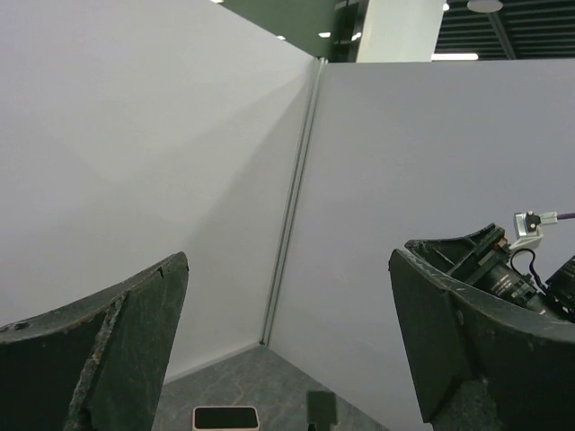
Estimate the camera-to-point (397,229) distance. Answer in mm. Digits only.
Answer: 929
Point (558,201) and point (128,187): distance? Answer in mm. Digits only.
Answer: 892
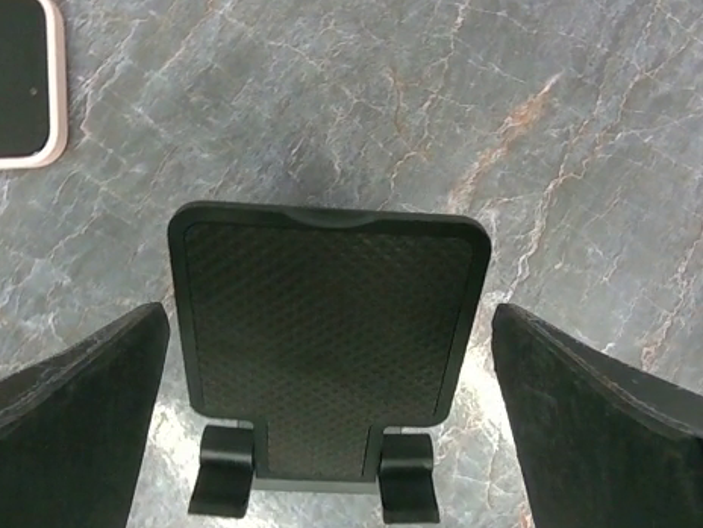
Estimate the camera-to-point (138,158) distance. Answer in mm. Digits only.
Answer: 253
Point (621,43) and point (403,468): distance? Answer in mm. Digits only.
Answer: 207
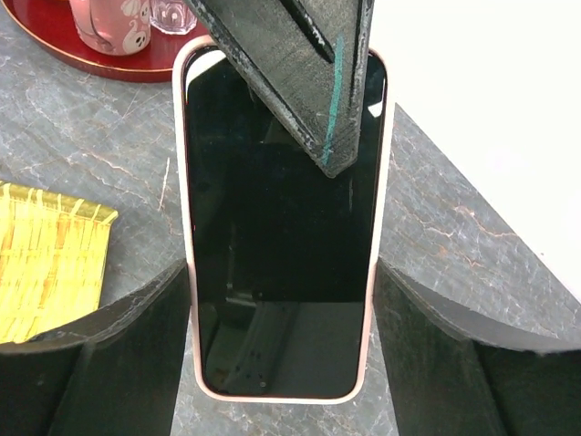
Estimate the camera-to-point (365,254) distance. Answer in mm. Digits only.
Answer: 136
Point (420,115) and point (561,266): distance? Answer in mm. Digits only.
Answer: 310
